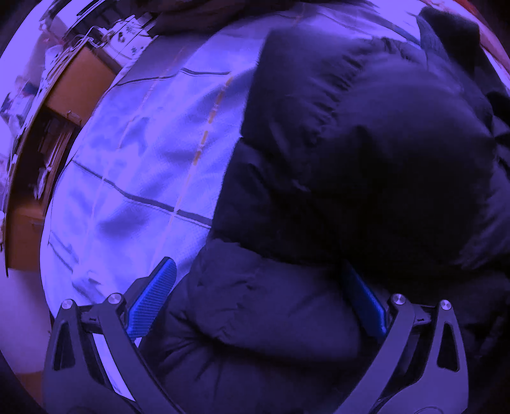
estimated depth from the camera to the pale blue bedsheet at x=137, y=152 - 0.223 m
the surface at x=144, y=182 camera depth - 0.206 m
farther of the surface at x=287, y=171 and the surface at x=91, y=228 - the surface at x=91, y=228
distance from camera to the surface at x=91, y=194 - 0.240 m
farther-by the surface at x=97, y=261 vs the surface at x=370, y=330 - 0.143 m
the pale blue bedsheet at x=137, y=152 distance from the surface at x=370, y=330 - 0.291 m
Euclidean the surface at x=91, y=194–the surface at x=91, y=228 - 0.060 m
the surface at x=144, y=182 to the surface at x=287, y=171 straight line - 0.183 m
